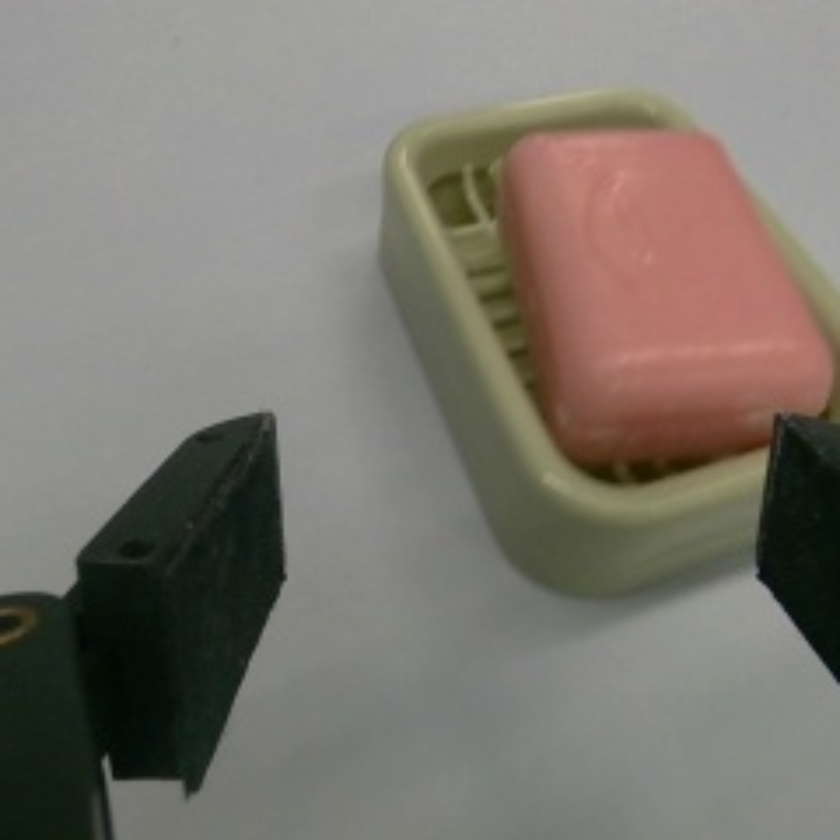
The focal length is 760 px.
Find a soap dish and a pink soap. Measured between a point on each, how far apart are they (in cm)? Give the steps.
Soap dish: pixel (603, 530), depth ≈ 14.0 cm
Pink soap: pixel (680, 351), depth ≈ 14.0 cm
Difference across the image ≈ 3.6 cm
Depth difference = 14.0 - 14.0 = 0.0 cm
Total distance = √(difference across the image² + depth difference²) = √(3.6² + 0.0²) = 3.6 cm
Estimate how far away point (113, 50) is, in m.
0.264
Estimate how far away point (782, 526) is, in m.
0.096
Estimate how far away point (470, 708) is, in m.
0.147
